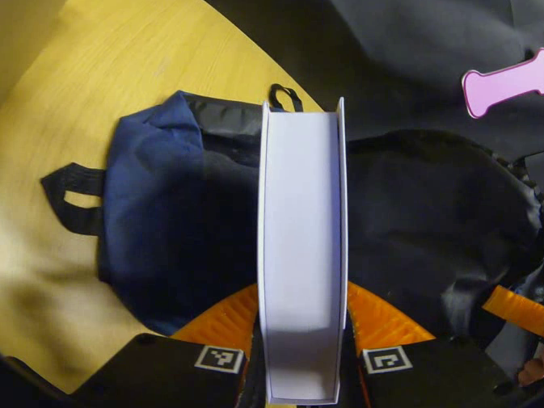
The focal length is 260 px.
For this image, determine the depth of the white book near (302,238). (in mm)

103 millimeters.

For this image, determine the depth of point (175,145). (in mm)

228 millimeters.

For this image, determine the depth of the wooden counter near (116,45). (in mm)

200 millimeters.

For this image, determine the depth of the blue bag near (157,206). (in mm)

216 millimeters.

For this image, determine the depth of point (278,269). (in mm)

103 millimeters.

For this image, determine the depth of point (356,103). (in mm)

540 millimeters.

